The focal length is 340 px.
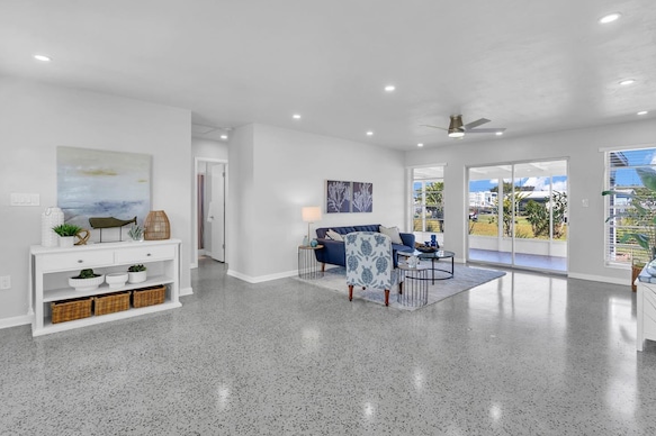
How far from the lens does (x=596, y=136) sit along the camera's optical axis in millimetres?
5817

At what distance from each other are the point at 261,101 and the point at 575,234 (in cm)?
591

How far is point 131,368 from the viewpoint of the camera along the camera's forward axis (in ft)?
9.13

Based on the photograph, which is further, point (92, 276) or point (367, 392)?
point (92, 276)

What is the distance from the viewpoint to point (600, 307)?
168 inches

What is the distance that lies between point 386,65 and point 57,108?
3.73 m

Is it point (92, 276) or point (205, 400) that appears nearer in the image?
point (205, 400)

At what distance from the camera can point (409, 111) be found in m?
5.02

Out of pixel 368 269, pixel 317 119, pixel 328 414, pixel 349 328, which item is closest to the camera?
pixel 328 414

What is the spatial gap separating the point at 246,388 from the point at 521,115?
17.2 ft

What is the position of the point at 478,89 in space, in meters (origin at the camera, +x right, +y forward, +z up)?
(1.80, 4.00, 1.53)

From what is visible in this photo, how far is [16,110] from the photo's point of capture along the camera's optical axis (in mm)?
3749

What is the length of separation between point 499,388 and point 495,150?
5900 millimetres

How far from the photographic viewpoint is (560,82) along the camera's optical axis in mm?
3775

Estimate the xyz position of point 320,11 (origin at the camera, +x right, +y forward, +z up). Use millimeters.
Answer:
(-53, 2449, 1483)

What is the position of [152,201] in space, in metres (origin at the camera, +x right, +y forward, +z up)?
(-2.37, 4.66, 0.22)

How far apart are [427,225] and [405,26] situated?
21.2 feet

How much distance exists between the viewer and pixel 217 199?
7.79m

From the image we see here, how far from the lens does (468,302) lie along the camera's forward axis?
450cm

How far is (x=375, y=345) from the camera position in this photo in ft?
10.4

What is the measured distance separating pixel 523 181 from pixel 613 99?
9.32ft

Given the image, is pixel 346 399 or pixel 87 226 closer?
pixel 346 399

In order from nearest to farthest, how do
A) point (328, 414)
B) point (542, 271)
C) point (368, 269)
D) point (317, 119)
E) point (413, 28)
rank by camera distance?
point (328, 414)
point (413, 28)
point (368, 269)
point (317, 119)
point (542, 271)
